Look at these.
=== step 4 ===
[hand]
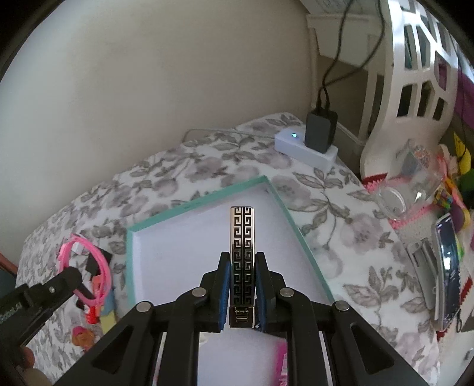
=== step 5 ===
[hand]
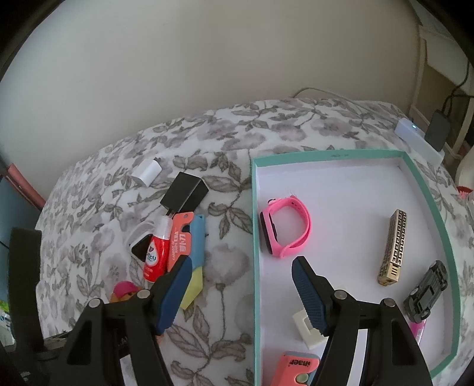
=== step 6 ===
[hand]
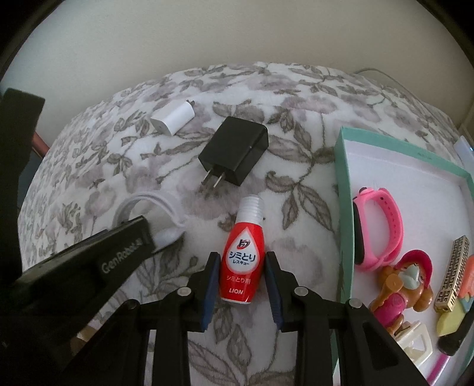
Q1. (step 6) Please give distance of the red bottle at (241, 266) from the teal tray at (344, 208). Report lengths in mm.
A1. 82

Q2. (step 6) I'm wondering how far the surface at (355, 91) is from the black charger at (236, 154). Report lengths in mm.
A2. 229

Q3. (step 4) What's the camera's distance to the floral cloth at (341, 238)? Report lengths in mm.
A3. 214

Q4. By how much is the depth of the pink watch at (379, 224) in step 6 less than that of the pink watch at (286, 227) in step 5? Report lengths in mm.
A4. 71

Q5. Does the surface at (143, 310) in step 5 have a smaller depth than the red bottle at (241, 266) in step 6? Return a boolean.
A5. True

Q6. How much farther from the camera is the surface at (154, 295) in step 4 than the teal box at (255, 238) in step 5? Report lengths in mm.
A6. 45

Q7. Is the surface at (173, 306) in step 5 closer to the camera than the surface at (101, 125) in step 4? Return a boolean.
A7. True

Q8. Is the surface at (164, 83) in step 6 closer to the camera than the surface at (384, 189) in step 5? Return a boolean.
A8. False

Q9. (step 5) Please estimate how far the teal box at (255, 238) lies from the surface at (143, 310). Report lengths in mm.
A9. 115

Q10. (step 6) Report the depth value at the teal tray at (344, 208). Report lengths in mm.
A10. 116

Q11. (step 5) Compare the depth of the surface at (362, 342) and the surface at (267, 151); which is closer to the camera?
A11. surface at (362, 342)

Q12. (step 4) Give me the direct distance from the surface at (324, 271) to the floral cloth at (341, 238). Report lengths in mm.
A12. 53

